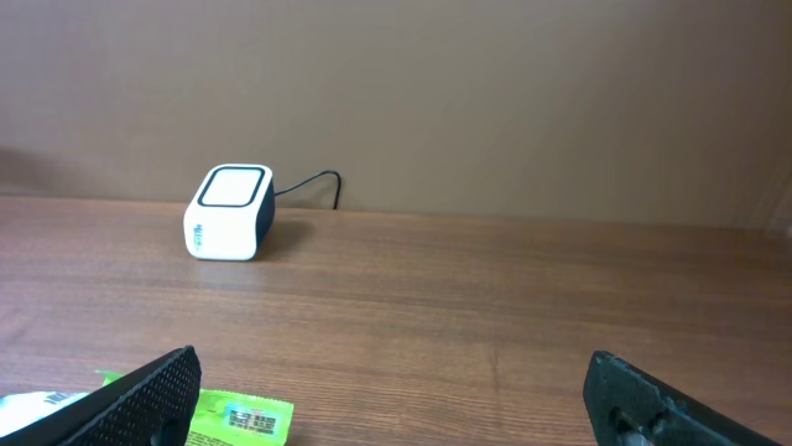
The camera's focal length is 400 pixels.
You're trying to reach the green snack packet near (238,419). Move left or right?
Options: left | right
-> left
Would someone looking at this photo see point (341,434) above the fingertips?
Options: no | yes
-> no
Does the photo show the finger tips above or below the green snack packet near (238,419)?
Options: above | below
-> above
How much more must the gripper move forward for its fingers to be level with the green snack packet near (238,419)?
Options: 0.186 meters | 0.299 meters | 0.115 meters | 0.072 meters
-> 0.115 meters
